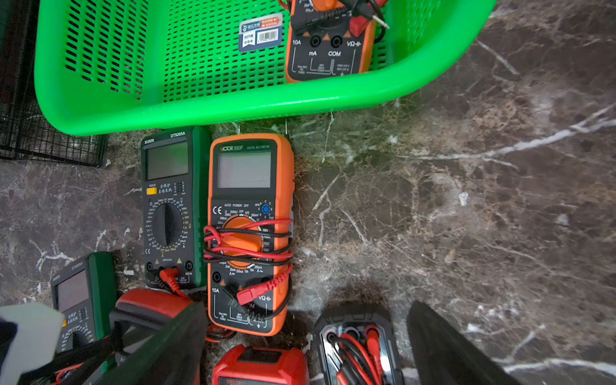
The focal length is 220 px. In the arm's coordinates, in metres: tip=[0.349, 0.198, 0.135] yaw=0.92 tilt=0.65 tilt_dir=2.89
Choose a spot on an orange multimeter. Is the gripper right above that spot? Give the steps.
Orange multimeter: at (329, 43)
Going straight down, the gripper lands at: (342, 265)
Error right in the picture ≈ -0.002 m
Error up in the picture ≈ 0.184 m
Picture right, in the arm's axes = (cos(yaw), sin(yaw)) = (cos(0.92), sin(0.92)) = (0.606, 0.796)
Picture up, in the arm's axes = (-sin(yaw), cos(yaw)) = (-0.796, 0.606)
Move = error right · picture right + error up · picture up = -0.002 · (0.606, 0.796) + 0.184 · (-0.796, 0.606) = (-0.148, 0.110) m
Goal = tip + move = (0.349, 0.198) + (-0.148, 0.110) = (0.201, 0.308) m
Distance to move = √((-0.148)² + 0.110²) = 0.184 m
Lined up (within 0.02 m)? 0.184 ≥ 0.02, so no
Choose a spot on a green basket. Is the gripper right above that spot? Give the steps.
Green basket: at (232, 102)
Going straight down, the gripper lands at: (342, 265)
Error right in the picture ≈ -0.056 m
Error up in the picture ≈ 0.111 m
Picture right, in the arm's axes = (cos(yaw), sin(yaw)) = (cos(0.92), sin(0.92)) = (0.606, 0.796)
Picture up, in the arm's axes = (-sin(yaw), cos(yaw)) = (-0.796, 0.606)
Move = error right · picture right + error up · picture up = -0.056 · (0.606, 0.796) + 0.111 · (-0.796, 0.606) = (-0.122, 0.023) m
Goal = tip + move = (0.349, 0.198) + (-0.122, 0.023) = (0.227, 0.221) m
Distance to move = √((-0.122)² + 0.023²) = 0.124 m
Lined up (within 0.02 m)? 0.124 ≥ 0.02, so no
